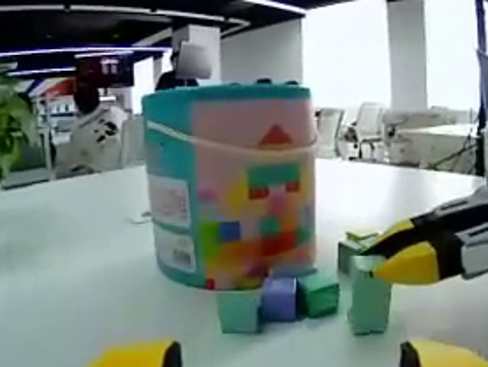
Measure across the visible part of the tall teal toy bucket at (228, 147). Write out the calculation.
True size ≈ 17.2 cm
Edge pixels: (148, 187), (314, 187)
Size in pixels = 314 − 148 = 166 px
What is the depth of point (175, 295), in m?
0.35
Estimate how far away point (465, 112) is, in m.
4.32
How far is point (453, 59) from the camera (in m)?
4.43
